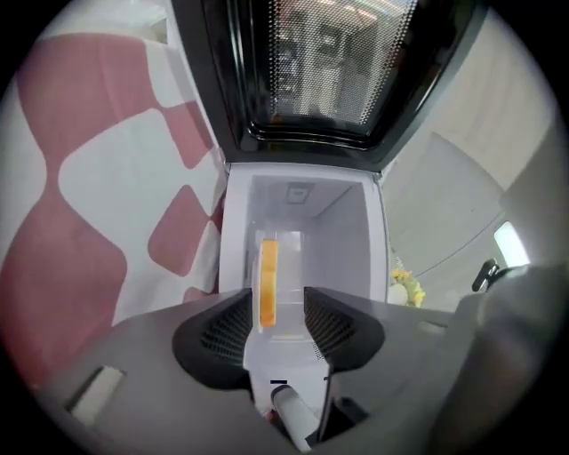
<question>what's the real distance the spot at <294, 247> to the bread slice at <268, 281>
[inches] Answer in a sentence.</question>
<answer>The Euclidean distance from the spot at <294, 247> to the bread slice at <268, 281> measures 10.8 inches.</answer>
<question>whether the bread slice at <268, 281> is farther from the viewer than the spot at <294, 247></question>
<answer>no</answer>
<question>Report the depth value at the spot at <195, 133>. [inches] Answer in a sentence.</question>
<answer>Judging by eye, the spot at <195, 133> is 4.5 inches from the camera.</answer>
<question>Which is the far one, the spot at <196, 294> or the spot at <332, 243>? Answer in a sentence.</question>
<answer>In this photo, of the spot at <196, 294> and the spot at <332, 243>, the more distant one is the spot at <332, 243>.</answer>
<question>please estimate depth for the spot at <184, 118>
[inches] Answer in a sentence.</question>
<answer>The estimated depth of the spot at <184, 118> from the camera is 3.6 inches.</answer>
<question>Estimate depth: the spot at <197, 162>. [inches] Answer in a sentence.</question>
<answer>Judging by eye, the spot at <197, 162> is 5.1 inches from the camera.</answer>
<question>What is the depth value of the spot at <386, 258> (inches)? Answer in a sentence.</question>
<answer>The spot at <386, 258> sits 6.3 inches from the camera.</answer>
